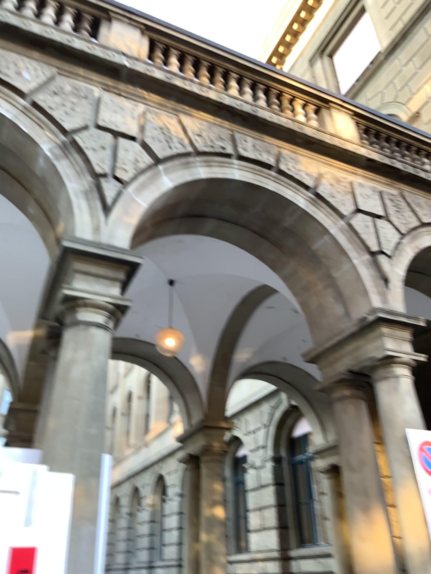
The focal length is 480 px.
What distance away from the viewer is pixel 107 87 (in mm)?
4711

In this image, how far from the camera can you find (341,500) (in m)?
4.88

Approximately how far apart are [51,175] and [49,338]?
1390 mm

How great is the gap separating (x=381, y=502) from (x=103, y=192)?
12.0ft

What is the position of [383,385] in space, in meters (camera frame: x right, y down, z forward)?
(1.59, 0.98, 4.52)

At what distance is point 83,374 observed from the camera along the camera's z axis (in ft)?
10.5

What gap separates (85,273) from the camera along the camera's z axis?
3605mm

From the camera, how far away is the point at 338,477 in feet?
16.3

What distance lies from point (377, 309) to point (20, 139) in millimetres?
3736

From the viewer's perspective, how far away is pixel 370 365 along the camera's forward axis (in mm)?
4742

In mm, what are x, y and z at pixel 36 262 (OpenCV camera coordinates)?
(-1641, -173, 4434)

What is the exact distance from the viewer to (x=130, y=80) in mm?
4836

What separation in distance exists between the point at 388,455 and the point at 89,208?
3.36 m

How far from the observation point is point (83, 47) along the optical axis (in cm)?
450

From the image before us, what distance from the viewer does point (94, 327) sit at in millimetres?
3424

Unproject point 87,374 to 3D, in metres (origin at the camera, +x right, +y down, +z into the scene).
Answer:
(-0.85, 0.62, 3.22)
